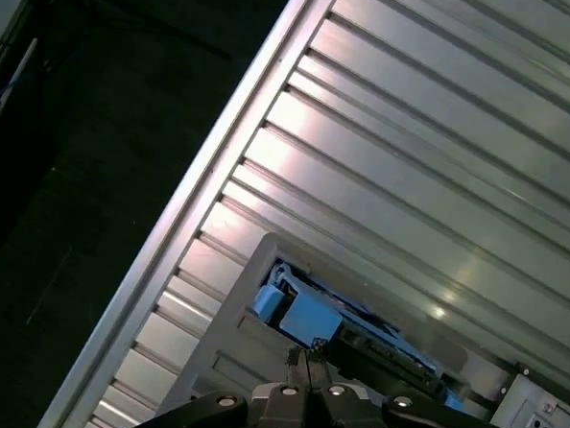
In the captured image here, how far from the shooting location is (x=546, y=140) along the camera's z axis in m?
0.353

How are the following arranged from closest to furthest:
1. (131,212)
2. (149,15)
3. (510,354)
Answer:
(510,354)
(149,15)
(131,212)

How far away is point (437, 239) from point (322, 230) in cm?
10.6

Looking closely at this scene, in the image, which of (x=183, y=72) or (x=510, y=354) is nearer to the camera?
(x=510, y=354)

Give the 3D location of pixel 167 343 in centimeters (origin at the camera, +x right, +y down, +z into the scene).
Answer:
(-10.9, 11.9, 34.8)

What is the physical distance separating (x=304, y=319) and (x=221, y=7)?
4.008 feet

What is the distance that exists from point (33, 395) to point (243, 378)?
1.182m

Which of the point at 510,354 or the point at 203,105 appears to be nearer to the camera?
the point at 510,354

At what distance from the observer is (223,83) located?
116.4cm

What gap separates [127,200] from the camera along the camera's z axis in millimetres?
1155

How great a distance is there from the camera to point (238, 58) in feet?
3.831

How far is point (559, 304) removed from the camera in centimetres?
35.2

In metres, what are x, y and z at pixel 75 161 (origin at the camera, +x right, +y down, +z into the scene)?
(-0.644, -0.160, 1.154)

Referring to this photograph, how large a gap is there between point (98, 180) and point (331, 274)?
1.028 meters

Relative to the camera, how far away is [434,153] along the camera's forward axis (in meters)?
0.353

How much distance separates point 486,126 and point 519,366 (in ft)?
0.727

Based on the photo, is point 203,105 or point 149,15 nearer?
point 149,15

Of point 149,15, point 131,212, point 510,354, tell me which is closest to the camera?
point 510,354

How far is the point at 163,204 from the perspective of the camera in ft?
3.796

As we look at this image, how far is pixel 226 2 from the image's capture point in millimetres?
1176

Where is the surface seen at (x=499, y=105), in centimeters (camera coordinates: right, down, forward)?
(20.0, -10.1, 35.3)

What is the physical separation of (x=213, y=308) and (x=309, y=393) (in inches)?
9.47

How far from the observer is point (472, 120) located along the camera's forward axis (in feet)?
1.159
